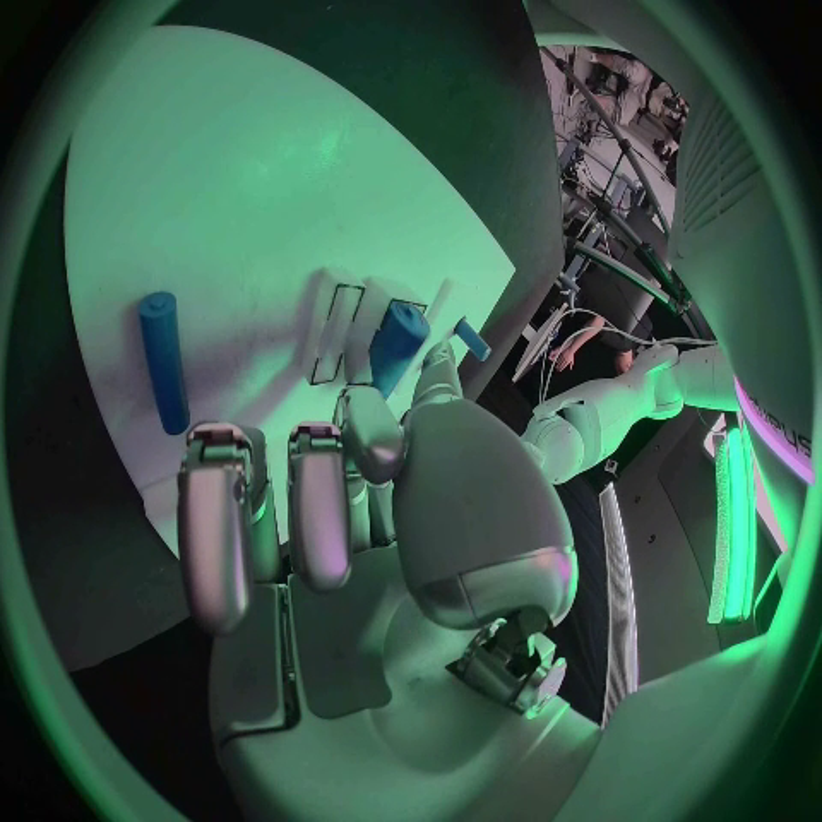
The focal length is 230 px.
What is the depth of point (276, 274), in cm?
8.9
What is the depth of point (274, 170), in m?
0.061
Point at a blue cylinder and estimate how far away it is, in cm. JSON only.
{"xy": [396, 343], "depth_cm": 13.3}
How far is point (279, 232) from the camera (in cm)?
7.8
